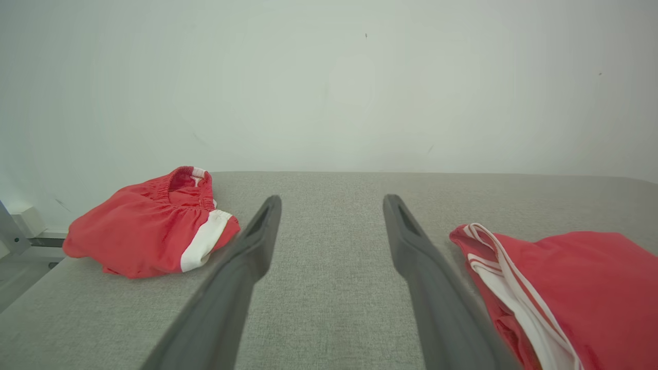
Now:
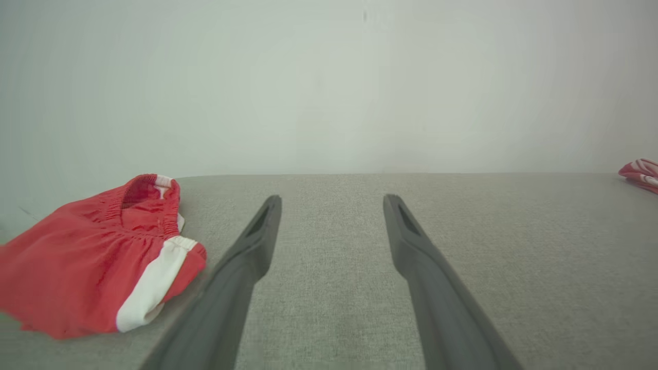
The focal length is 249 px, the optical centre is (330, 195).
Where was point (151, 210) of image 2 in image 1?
[191, 194]
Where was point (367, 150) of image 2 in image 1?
[367, 153]
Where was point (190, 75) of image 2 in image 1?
[215, 85]
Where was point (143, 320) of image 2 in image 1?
[199, 262]
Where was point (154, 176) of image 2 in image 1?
[191, 167]
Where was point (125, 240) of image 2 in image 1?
[180, 210]
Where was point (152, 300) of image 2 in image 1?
[206, 249]
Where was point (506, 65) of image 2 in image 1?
[490, 80]
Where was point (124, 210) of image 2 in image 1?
[170, 193]
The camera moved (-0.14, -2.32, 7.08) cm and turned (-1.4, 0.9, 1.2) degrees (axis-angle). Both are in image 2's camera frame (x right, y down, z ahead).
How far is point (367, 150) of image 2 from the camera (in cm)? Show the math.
Match in image 1: (367, 153)
Lens distortion: small
With the camera's turn undone = (367, 153) rotated by (1.4, -0.9, -1.2) degrees = (362, 146)
Shift in x = 362 - 367 = -5 px, too small to triangulate
Depth by eye ~ 55.5 cm
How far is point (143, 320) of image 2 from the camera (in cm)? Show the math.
Match in image 1: (199, 262)
Lens distortion: too large to triangulate
Depth by eye ~ 15.7 cm
